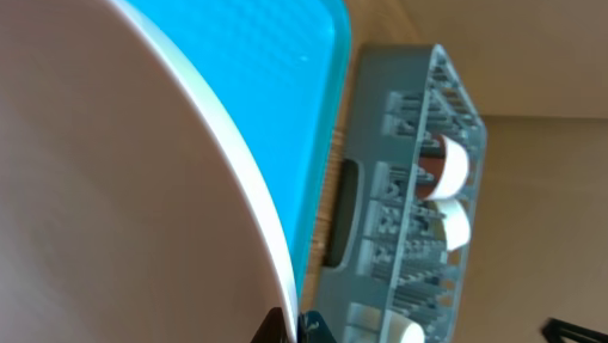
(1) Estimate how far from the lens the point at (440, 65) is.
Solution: 56.2 centimetres.
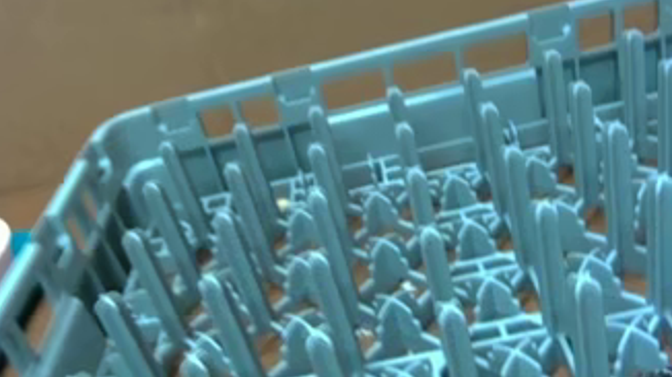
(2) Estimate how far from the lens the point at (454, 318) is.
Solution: 26.3 centimetres.
